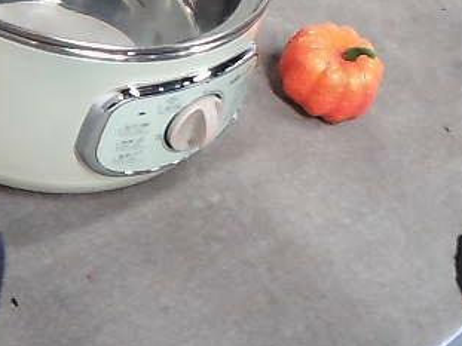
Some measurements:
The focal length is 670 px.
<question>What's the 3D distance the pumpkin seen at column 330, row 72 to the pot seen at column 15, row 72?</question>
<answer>10.3 inches</answer>
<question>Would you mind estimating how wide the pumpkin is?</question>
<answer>3.2 inches</answer>
